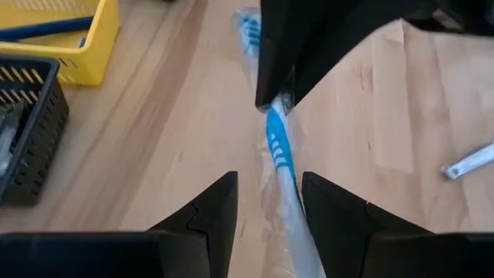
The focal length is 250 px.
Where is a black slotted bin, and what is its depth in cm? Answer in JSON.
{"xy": [29, 85], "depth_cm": 19.7}
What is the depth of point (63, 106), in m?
0.205
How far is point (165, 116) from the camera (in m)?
0.234
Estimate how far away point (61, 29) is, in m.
0.249
